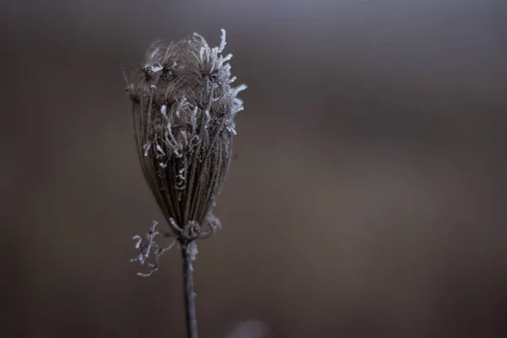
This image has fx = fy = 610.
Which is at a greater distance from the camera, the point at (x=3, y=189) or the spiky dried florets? The point at (x=3, y=189)
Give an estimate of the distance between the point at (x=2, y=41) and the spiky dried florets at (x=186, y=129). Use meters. 0.078 m
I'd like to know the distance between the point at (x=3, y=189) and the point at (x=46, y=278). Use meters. 0.031 m
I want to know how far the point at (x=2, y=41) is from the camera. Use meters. 0.184 m
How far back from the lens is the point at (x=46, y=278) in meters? 0.194 m
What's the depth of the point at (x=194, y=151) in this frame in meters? 0.144 m
